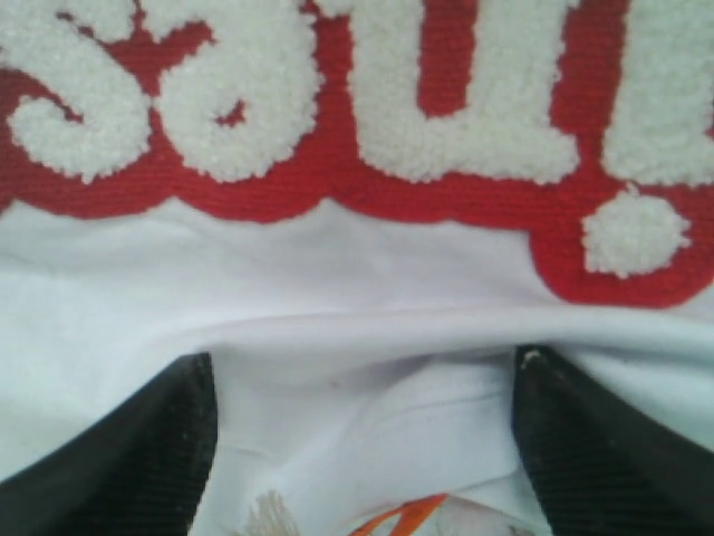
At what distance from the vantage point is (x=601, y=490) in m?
0.081

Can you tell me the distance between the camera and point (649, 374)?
4.49 inches

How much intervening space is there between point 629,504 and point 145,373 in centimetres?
10.5

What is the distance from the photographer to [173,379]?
10.2 centimetres

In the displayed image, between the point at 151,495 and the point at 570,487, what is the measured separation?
6.8 centimetres

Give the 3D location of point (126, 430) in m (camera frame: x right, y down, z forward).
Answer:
(-0.035, 0.029, 0.085)

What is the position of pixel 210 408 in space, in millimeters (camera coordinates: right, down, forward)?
(-30, 34, 115)

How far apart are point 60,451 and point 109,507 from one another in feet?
0.042

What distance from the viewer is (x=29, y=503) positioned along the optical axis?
66 millimetres

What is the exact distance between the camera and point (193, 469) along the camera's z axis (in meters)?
0.106

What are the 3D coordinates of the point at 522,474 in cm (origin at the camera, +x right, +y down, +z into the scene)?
(3.7, 5.0, 12.1)

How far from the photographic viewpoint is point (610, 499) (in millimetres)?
78

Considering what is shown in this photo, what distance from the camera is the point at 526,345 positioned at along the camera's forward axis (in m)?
0.115

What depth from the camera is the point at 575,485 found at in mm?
91

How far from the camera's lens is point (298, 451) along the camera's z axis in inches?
5.36

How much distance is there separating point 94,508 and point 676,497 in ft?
0.230

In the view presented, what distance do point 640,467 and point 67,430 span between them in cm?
12.7

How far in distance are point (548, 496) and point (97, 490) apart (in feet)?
0.251
